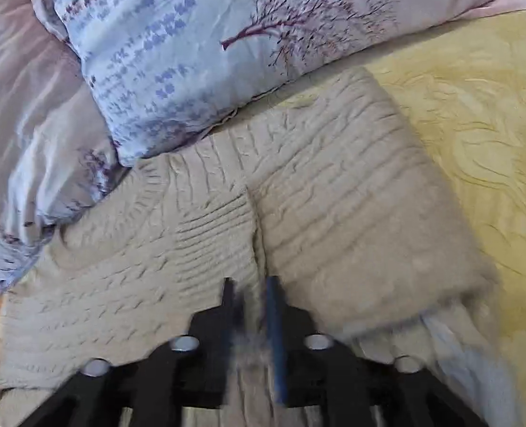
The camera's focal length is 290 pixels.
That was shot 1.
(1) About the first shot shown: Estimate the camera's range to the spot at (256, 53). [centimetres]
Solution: 18.9 centimeters
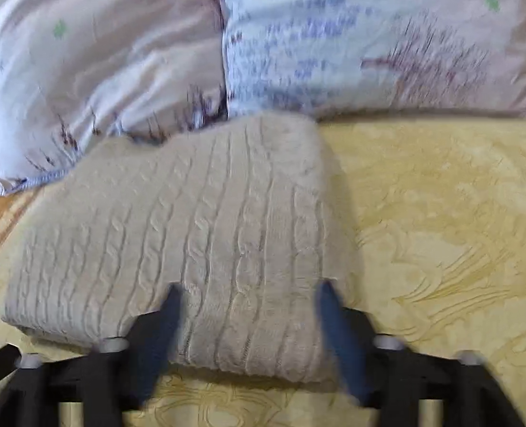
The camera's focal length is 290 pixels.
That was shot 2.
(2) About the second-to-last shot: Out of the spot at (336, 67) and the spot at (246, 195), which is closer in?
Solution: The spot at (246, 195)
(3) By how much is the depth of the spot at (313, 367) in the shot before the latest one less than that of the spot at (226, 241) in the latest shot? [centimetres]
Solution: 7.4 centimeters
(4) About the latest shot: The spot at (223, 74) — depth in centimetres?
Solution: 32.1 centimeters
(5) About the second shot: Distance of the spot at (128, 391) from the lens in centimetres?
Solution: 5.9 centimeters
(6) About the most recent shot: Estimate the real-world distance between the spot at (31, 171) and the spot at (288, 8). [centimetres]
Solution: 45.8 centimeters
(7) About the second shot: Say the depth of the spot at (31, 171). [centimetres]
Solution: 38.0 centimeters
